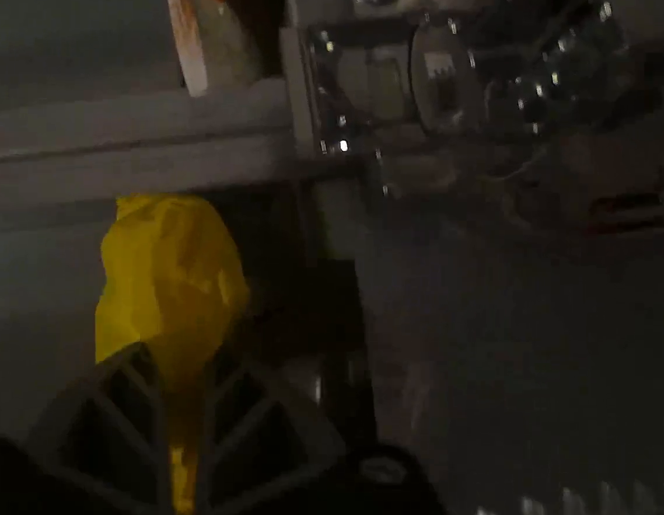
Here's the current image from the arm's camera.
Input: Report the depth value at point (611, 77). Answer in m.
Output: I'd estimate 0.097 metres.
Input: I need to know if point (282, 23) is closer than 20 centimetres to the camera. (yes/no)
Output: yes
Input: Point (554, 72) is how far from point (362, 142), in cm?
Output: Straight line: 3.5 centimetres.
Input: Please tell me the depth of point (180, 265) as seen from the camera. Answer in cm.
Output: The camera is 11.9 centimetres from point (180, 265).
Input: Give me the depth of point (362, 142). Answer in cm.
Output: 10.7 centimetres or so.
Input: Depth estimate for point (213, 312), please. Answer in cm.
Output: That's 12.0 centimetres.
